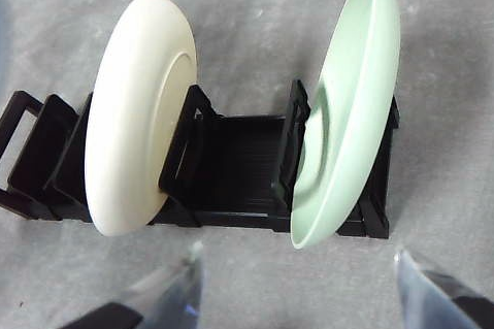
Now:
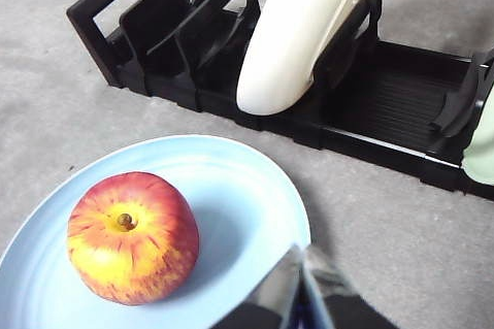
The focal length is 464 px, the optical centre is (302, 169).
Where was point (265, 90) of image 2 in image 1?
[122, 228]
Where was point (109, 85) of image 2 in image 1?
[27, 219]
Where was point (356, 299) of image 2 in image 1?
on the gripper
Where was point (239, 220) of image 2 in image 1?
hidden
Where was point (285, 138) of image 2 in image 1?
[172, 225]
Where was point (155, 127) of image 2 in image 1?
[72, 247]
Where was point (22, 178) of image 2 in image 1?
out of view
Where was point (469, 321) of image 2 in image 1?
out of view
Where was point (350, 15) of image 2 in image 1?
[176, 129]
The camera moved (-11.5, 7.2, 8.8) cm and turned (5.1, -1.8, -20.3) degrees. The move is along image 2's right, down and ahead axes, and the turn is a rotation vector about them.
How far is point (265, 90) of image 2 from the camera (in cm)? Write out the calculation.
In image 1: (122, 228)
Lens distortion: small
Without the rotation = (122, 228) rotated by (-5.1, 1.8, 20.3) degrees = (120, 205)
Disparity in x = 120 - 265 = -145 px
Pixels from centre = 120 - 302 = -182 px
Depth = (focal length * move right - pixels from centre * move ahead) / disparity = (464 * (-11.5) - (-182) * 8.8) / (-145) = (-5336 - (-1601.6)) / (-145) = -3734.4 / (-145) = 25.8 cm
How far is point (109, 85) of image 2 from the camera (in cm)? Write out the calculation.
In image 1: (27, 219)
Lens distortion: small
Without the rotation = (27, 219) rotated by (-5.1, 1.8, 20.3) degrees = (38, 164)
Disparity in y = 164 - 85 = 79 px
Pixels from centre = 164 - 169 = -5 px
Depth = (focal length * move down - pixels from centre * move ahead) / disparity = (464 * 7.2 - (-5) * 8.8) / 79 = (3340.8 - (-44)) / 79 = 3384.8 / 79 = 42.8 cm
